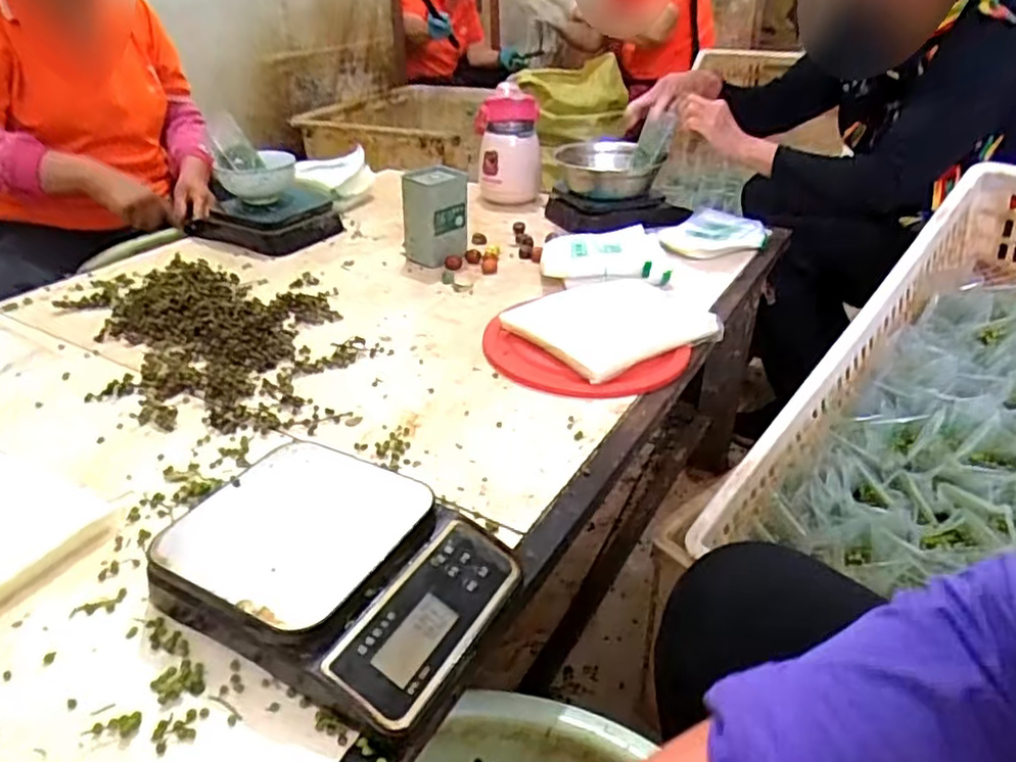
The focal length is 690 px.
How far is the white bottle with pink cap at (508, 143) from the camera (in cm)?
121.9
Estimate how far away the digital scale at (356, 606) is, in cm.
46.3
